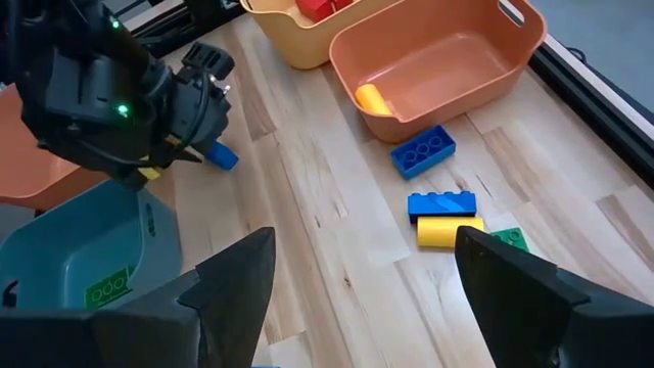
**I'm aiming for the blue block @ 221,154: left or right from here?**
Confirmed: left.

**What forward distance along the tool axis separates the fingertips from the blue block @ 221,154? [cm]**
32.7 centimeters.

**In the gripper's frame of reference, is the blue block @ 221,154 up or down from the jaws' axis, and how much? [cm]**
It's 5.9 centimeters down.

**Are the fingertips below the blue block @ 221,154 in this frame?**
Yes.

